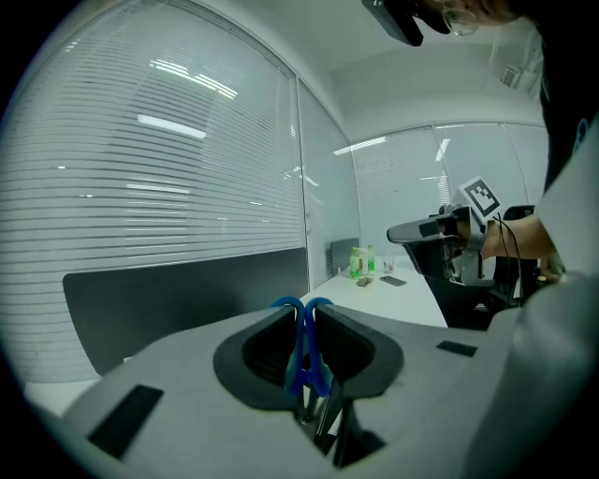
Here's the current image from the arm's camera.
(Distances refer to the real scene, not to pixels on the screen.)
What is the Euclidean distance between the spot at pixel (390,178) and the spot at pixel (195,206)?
1957 mm
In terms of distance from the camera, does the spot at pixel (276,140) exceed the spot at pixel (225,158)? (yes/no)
yes
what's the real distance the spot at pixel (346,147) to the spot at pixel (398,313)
1906 mm
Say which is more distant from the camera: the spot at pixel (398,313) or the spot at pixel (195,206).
the spot at pixel (398,313)
